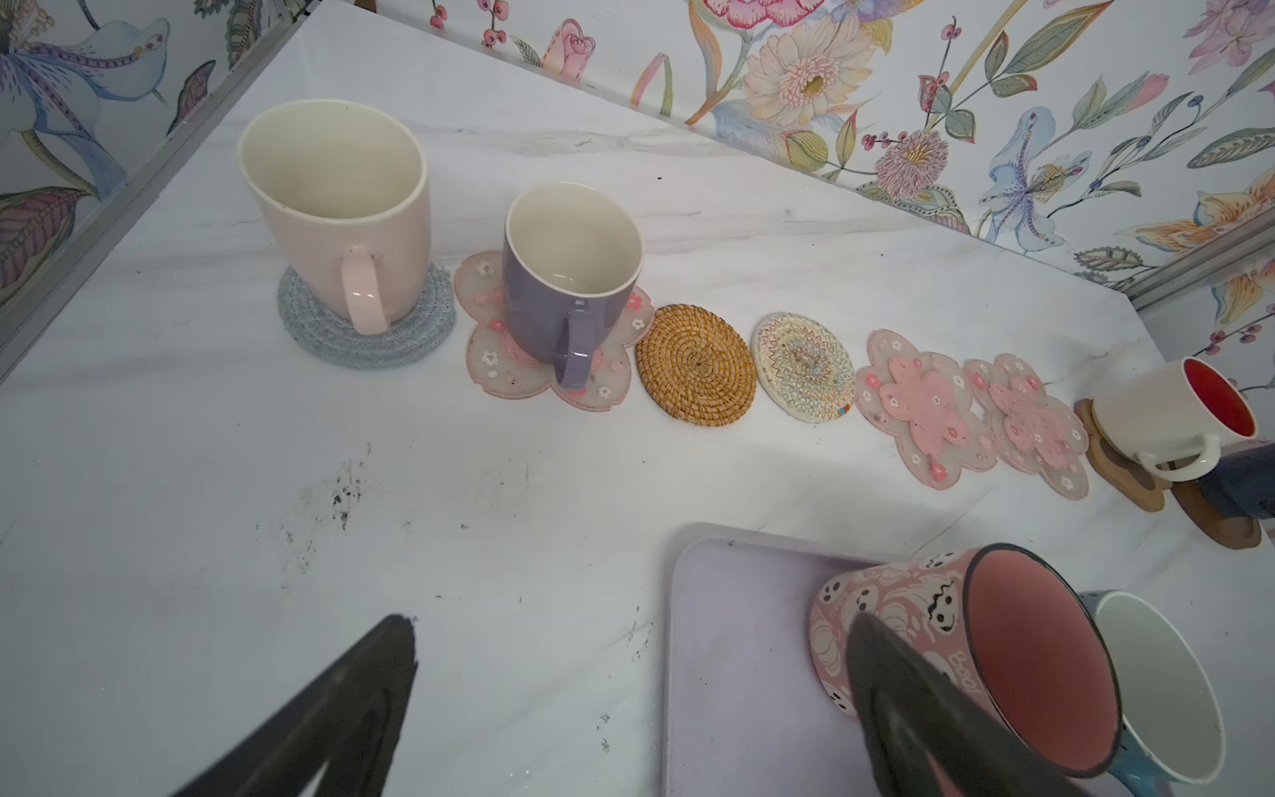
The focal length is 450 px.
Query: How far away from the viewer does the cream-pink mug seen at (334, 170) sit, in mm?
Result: 256
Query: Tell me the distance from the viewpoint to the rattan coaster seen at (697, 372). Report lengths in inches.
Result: 14.4
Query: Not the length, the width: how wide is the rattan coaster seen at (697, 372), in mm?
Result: 99
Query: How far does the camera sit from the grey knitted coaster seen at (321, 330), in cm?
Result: 28.7
